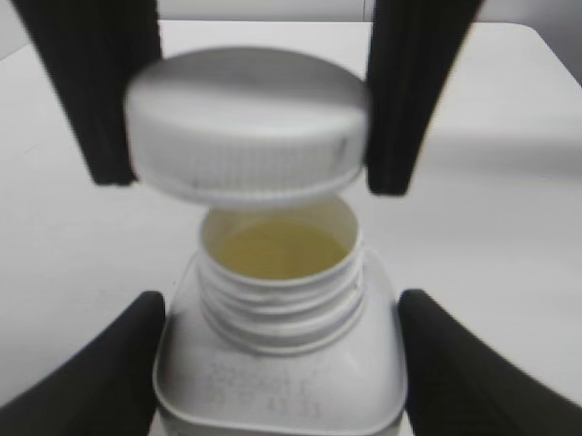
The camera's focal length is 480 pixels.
Along the camera's viewing axis, the bottle at 281,343 is 90 millimeters out.
